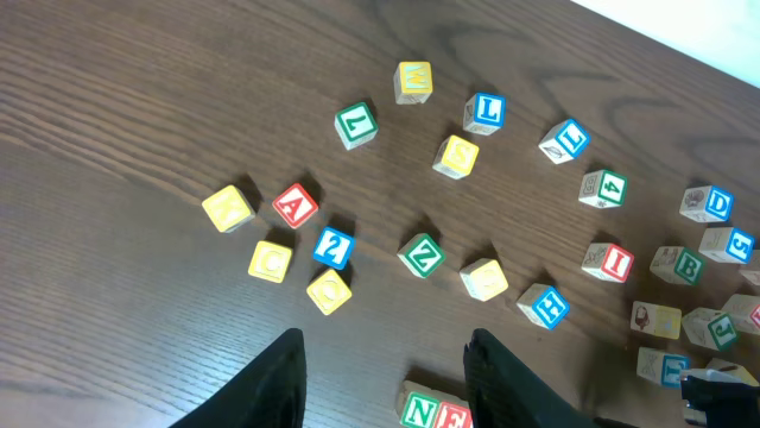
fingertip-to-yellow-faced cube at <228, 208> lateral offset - left by 0.130 m
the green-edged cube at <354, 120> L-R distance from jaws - left by 0.025 m
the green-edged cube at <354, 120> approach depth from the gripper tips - 0.281 m
